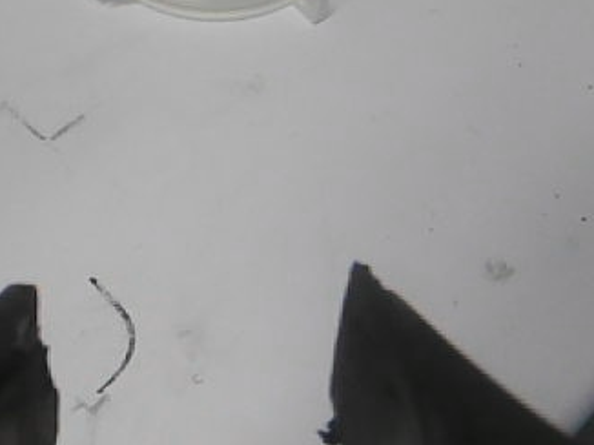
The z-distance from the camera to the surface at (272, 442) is 31 cm.
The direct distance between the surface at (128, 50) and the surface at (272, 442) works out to 17 cm.
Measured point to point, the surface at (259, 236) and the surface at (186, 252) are 3 cm apart.
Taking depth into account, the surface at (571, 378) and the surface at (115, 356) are 16 cm apart.
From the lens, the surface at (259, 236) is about 34 cm away.
